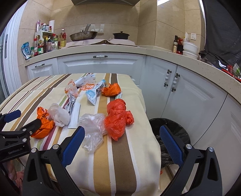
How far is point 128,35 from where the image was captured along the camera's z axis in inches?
33.84

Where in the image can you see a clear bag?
(93, 128)

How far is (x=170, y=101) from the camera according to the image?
0.547m

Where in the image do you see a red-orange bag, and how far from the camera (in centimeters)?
(118,118), 15.8 centimeters

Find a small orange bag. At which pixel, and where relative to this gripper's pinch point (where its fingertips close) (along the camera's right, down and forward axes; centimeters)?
[111,89], offset (-3.2, -7.2, 14.8)

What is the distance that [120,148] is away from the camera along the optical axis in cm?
14.8

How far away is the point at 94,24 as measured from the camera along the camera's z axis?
0.843m

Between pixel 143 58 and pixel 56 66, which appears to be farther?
pixel 143 58

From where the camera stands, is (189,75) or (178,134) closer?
(189,75)

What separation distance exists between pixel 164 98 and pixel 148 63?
1.149 ft

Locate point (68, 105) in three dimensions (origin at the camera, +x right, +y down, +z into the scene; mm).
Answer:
(-140, 10, 217)

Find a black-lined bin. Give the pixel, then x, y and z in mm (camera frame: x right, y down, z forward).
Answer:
[177,128], at (316, 155, 442)

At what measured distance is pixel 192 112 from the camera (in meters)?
0.377

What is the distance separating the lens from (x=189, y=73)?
0.369m

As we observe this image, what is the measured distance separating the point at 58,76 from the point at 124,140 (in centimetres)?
56.4

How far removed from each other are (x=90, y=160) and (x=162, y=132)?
119 mm

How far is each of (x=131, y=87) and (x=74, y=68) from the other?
59.4 centimetres

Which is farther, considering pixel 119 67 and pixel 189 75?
pixel 119 67

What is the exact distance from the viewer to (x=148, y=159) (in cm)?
13.1

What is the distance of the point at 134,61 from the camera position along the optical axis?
786 millimetres

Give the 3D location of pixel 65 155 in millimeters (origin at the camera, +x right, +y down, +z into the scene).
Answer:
(-49, 47, 59)
